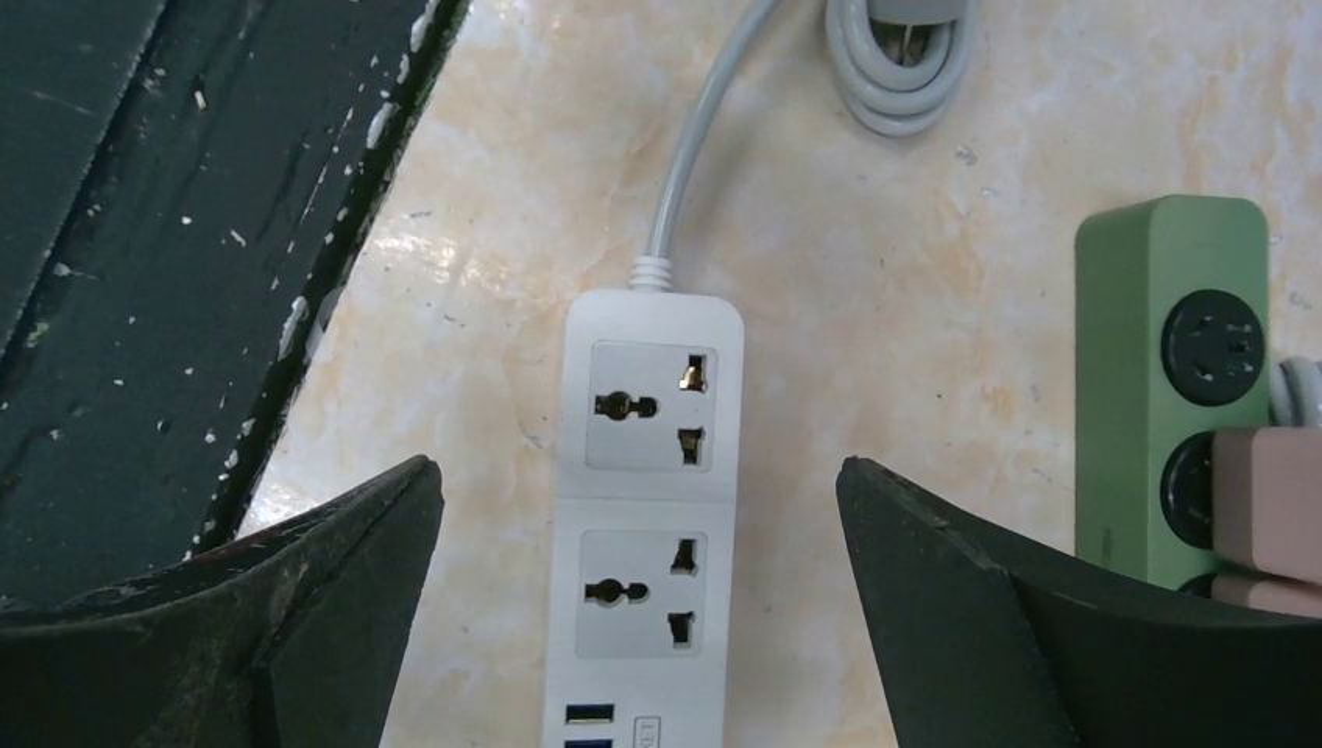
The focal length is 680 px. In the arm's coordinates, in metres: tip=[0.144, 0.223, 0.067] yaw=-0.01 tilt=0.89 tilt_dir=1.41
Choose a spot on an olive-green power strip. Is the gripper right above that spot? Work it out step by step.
Olive-green power strip: at (1173, 250)
Spot straight below the gripper: (625, 458)
Error right in the picture ≈ 0.170 m
Error up in the picture ≈ 0.062 m
Picture right, in the arm's axes = (cos(yaw), sin(yaw)) = (cos(-0.01), sin(-0.01)) = (1.000, -0.010)
Picture up, in the arm's axes = (-sin(yaw), cos(yaw)) = (0.010, 1.000)
Move = error right · picture right + error up · picture up = 0.170 · (1.000, -0.010) + 0.062 · (0.010, 1.000) = (0.171, 0.060) m
Target = tip + move = (0.144, 0.223) + (0.171, 0.060) = (0.315, 0.283) m
Length of the move = √(0.171² + 0.060²) = 0.181 m
Lined up (within 0.02 m)? 0.181 ≥ 0.02, so no
